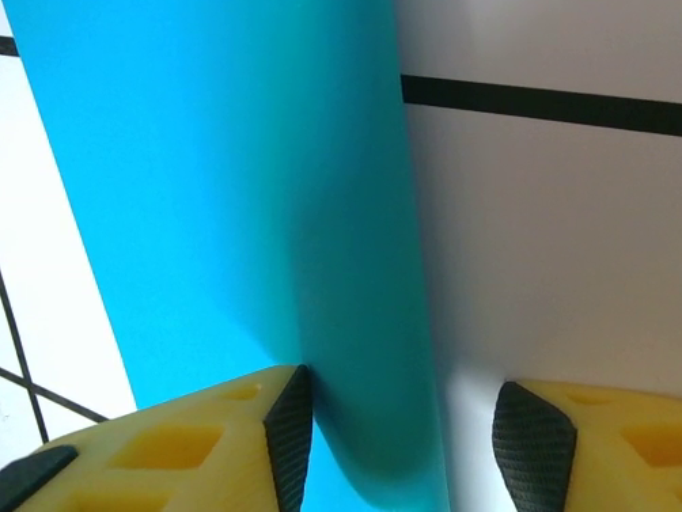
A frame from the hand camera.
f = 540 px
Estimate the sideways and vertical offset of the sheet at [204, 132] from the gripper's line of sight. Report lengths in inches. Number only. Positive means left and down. [1.3, -1.7]
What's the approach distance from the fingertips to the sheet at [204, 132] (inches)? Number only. 0.4
